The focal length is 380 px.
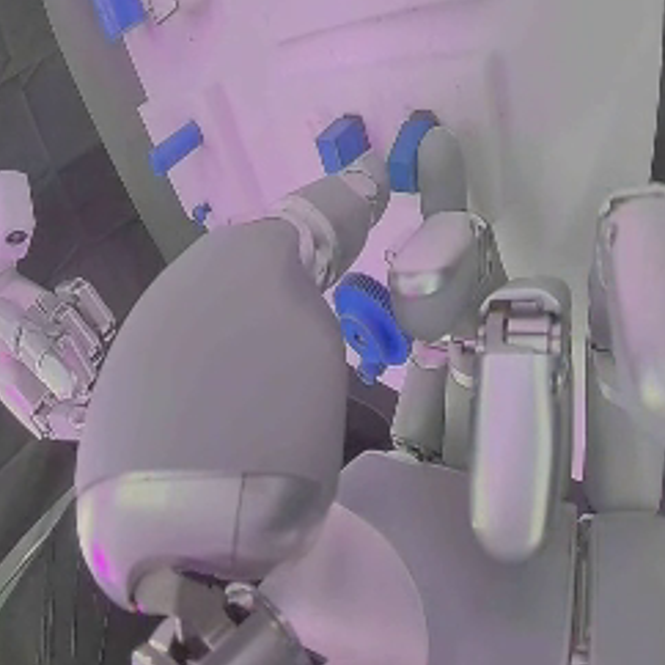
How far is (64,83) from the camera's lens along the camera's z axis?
920 millimetres

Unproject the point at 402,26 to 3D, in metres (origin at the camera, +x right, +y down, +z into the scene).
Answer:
(0.023, -0.084, 0.109)

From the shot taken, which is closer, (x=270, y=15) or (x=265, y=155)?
(x=270, y=15)

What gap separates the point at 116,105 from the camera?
43.7cm

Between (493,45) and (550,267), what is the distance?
0.07 metres

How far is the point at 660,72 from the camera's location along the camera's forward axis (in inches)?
2.54

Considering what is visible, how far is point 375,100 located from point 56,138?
1.28 metres

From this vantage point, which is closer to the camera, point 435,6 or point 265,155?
point 435,6

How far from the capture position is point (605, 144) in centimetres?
8.8

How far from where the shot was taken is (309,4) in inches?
4.83

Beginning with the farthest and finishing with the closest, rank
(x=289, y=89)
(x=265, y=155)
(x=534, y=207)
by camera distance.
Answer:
1. (x=265, y=155)
2. (x=289, y=89)
3. (x=534, y=207)

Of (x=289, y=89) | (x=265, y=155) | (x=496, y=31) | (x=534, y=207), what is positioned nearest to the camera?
(x=496, y=31)

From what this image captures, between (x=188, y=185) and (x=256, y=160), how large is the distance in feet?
0.38

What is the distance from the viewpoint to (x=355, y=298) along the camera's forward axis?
218 mm

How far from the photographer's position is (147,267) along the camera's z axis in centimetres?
126.8

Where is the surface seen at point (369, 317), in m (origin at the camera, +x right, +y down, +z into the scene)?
(0.022, -0.007, 0.218)

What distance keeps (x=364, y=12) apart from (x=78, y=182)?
129.7 centimetres

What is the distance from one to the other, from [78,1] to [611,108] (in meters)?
0.58

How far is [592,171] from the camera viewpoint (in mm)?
96

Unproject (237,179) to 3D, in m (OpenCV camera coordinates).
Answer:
(-0.066, -0.081, 0.243)

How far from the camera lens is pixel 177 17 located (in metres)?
0.20

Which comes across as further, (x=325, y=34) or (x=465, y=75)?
(x=325, y=34)

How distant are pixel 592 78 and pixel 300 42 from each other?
4.72 inches
